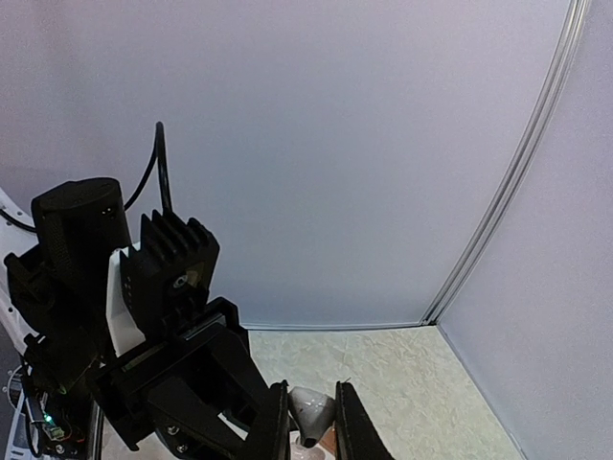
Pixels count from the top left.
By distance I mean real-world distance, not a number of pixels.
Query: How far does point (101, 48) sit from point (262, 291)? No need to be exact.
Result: 50 cm.
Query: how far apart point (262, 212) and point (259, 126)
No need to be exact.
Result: 14 cm.
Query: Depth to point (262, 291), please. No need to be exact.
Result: 62 cm.
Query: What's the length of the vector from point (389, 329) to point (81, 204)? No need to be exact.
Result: 66 cm.
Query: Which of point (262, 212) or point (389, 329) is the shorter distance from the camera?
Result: Point (262, 212).
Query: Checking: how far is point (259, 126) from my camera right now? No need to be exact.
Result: 45 cm.
